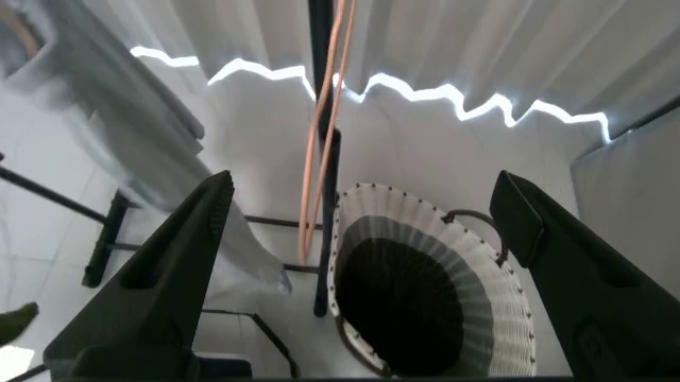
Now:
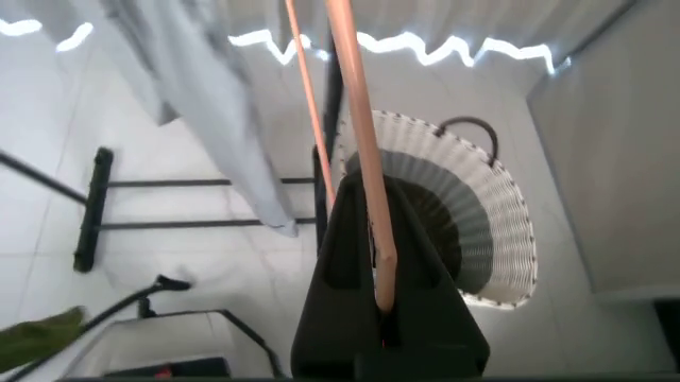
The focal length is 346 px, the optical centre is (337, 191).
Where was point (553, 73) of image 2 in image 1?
[607, 143]
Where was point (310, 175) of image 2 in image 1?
[320, 222]
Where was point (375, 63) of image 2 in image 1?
[409, 111]
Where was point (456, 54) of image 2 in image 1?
[498, 110]
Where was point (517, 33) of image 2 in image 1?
[571, 99]
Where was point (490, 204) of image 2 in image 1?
[496, 300]
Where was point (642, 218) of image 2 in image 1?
out of view
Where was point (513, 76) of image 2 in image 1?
[559, 141]
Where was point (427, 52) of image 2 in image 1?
[465, 109]
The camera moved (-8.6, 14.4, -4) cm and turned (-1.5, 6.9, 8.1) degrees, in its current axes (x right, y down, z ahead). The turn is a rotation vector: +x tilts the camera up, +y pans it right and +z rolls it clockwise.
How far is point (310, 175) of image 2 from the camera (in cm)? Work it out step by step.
Match in image 1: (320, 222)
Lens distortion: small
Corrected for the turn = (320, 222) rotated by (1.5, -6.9, -8.1) degrees = (282, 218)
Disparity in y = 218 - 175 = 43 px
Pixels from centre = 218 - 191 = 27 px
Depth = (focal length * move down - pixels from centre * move ahead) / disparity = (346 * 14.4 - 27 * (-4)) / 43 = (4982.4 - (-108)) / 43 = 5090.4 / 43 = 118.4 cm
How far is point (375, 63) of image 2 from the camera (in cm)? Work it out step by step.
Match in image 1: (409, 111)
Lens distortion: small
Corrected for the turn = (409, 111) rotated by (1.5, -6.9, -8.1) degrees = (354, 96)
Disparity in y = 96 - 63 = 33 px
Pixels from centre = 96 - 191 = -95 px
Depth = (focal length * move down - pixels from centre * move ahead) / disparity = (346 * 14.4 - (-95) * (-4)) / 33 = (4982.4 - 380) / 33 = 4602.4 / 33 = 139.5 cm
